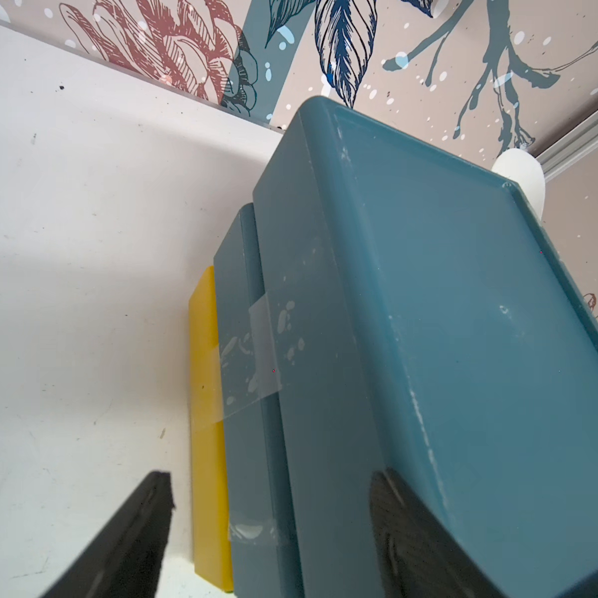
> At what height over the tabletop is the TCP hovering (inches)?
I'd estimate 8.1 inches.
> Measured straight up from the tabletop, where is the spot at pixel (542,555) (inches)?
It's 8.8 inches up.
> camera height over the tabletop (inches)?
The camera is at 11.9 inches.
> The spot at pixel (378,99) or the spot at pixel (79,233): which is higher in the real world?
The spot at pixel (378,99) is higher.
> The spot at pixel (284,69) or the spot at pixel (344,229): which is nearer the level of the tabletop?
The spot at pixel (284,69) is lower.
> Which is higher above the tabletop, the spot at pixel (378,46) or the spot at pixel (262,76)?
The spot at pixel (378,46) is higher.
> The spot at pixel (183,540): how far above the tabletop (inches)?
It's 0.0 inches up.
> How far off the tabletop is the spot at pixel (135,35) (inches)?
Its height is 1.0 inches.
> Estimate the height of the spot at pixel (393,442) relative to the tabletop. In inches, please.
It's 8.8 inches up.
